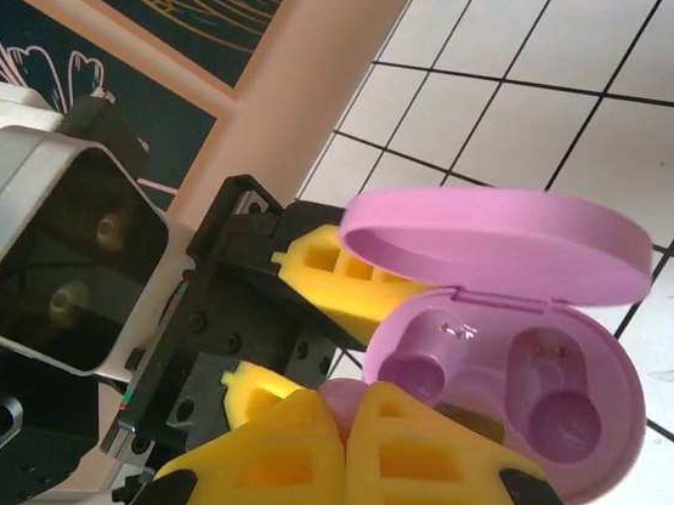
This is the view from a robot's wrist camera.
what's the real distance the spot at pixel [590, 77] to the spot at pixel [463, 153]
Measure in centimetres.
12.1 centimetres.
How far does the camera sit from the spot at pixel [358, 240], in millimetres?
104 millimetres.
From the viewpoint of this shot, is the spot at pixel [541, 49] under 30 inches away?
Yes.
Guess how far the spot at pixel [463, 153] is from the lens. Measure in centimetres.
45.4 centimetres.
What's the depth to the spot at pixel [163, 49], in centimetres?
54.3 centimetres.
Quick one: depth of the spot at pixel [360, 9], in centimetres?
65.0 centimetres.
